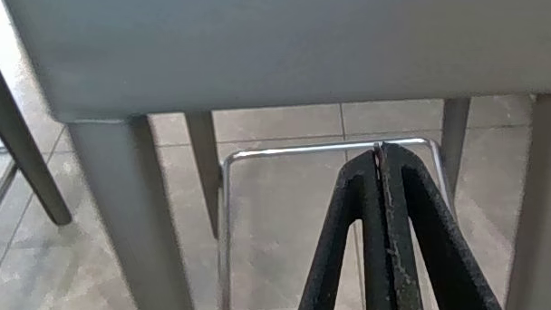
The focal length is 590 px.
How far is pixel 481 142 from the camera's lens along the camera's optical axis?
1.114 metres

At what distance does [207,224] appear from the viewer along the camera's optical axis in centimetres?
102.3

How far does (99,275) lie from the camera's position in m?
0.961

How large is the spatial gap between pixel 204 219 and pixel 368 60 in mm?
730

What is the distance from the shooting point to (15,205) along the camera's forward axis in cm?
111.8

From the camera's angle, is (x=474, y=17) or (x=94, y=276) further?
(x=94, y=276)

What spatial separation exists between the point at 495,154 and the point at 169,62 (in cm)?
87.9

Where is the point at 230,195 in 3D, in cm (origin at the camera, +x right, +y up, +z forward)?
(-8.0, -7.5, 107.6)

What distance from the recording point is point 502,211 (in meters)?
0.970

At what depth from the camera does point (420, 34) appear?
1.098 feet

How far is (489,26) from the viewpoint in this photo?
331 millimetres

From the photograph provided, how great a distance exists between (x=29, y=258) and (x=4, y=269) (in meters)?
0.040

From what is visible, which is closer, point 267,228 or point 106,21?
point 106,21

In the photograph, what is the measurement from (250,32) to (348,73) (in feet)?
0.207

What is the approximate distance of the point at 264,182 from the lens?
1.093m

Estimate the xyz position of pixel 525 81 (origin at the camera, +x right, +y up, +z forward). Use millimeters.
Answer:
(156, 46, 353)

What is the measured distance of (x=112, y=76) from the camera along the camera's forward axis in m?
0.356

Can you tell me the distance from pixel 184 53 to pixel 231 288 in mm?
621

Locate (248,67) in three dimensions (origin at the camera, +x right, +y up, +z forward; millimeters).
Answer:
(-15, 51, 350)

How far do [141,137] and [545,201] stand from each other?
29.7cm
